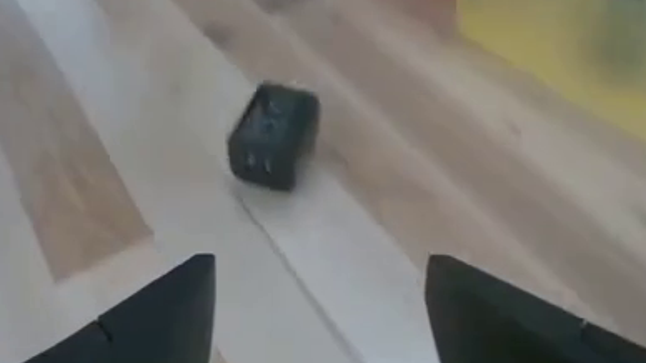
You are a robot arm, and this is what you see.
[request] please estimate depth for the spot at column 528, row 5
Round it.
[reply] 29 cm.
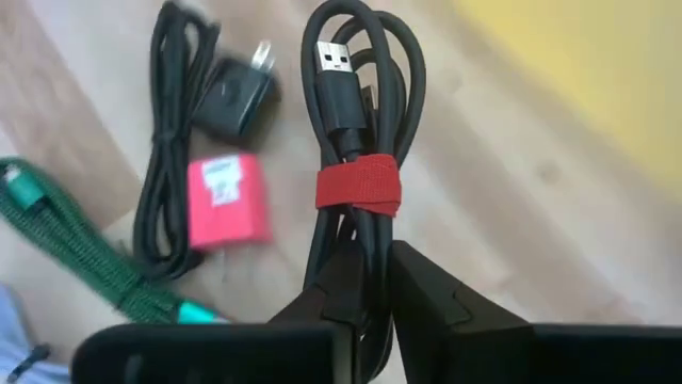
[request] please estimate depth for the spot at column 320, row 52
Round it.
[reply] 11 cm.
